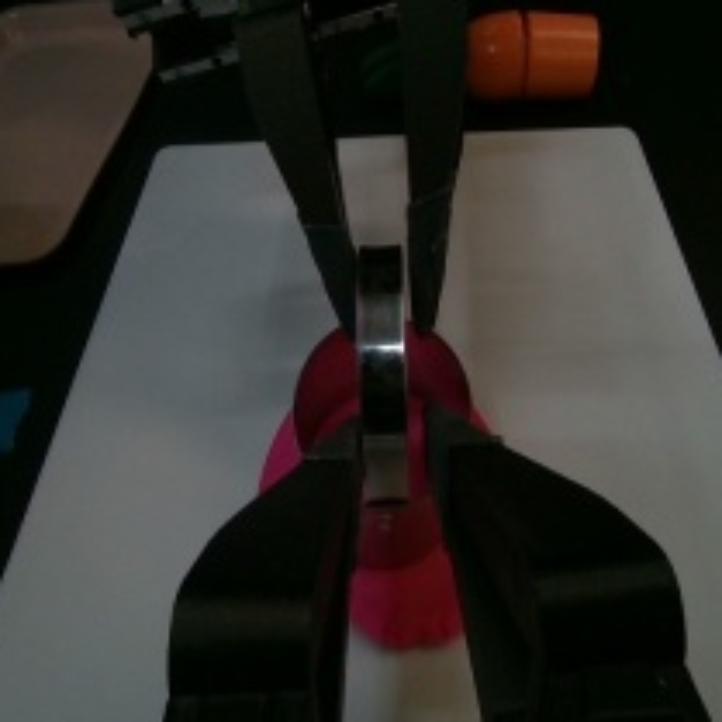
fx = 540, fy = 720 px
- Check: the surface at (323, 160) nearer than 100 mm to camera?
- no
- What's the distance from my viewpoint to the surface at (70, 139)?
- 332 mm
- For this image, determine the depth of the surface at (150, 585).
- 187 mm
